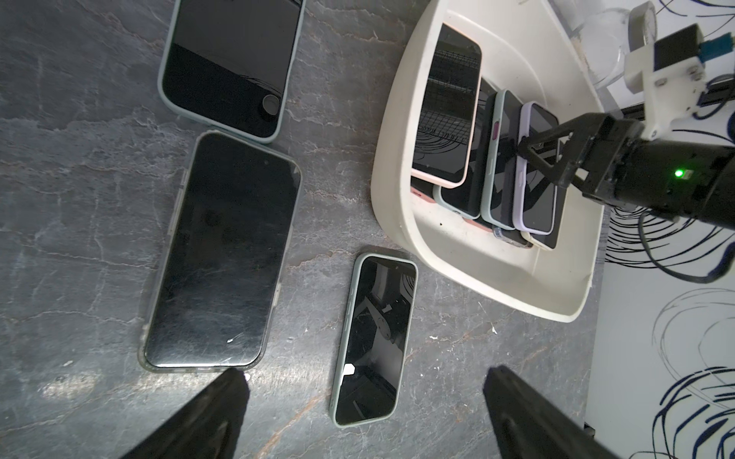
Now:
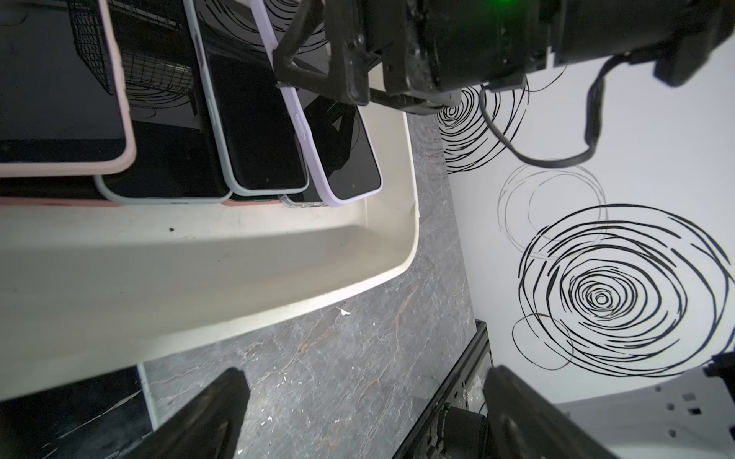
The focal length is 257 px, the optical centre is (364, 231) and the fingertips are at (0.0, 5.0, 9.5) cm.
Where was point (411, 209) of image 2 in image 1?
[585, 277]
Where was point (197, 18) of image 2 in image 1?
[502, 111]
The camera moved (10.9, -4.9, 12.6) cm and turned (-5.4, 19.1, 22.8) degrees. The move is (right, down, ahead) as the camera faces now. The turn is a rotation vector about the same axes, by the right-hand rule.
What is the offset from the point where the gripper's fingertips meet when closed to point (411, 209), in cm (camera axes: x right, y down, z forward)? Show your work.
Match in image 1: (585, 277)
Lens distortion: small
Corrected for the turn = (585, 277) rotated by (5.4, -19.1, -22.8) degrees = (464, 189)
Parallax in x = 464 − 411 = 53 px
Pixels from centre = 464 − 364 = 100 px
Depth = (focal length × move right − pixels from centre × move ahead) ÷ parallax = (257 × 10.9 − 100 × 12.6) ÷ 53 = (2801.3 − 1260) ÷ 53 = 1541.3 ÷ 53 = 29.1 cm
Right of the camera = (x − centre x) × depth ÷ focal length = (411 − 364) × 29.1 ÷ 257 = 5.3 cm
Down from the camera = (y − centre y) × depth ÷ focal length = (209 − 231) × 29.1 ÷ 257 = -2.5 cm
Offset = (right, down, depth) − fingertips = (5.3, -2.5, 29.1) − (0.0, 5.0, 9.5) = (5.3, -7.5, 19.6) cm
Between the fingers? no
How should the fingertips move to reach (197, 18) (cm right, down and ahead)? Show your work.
Match in image 1: (502, 111)
Lens distortion: small
Corrected for the turn = (502, 111) rotated by (5.4, -19.1, -22.8) degrees = (354, 65)
Parallax in x = 354 − 197 = 157 px
Pixels from centre = 354 − 364 = -10 px
Depth = (focal length × move right − pixels from centre × move ahead) ÷ parallax = (257 × 10.9 − (-10) × 12.6) ÷ 157 = (2801.3 − (-126)) ÷ 157 = 2927.3 ÷ 157 = 18.6 cm
Right of the camera ≈ -12.1 cm
Down from the camera ≈ -14.5 cm
Offset = (right, down, depth) − fingertips = (-12.1, -14.5, 18.6) − (0.0, 5.0, 9.5) = (-12.1, -19.5, 9.1) cm
Between the fingers? no
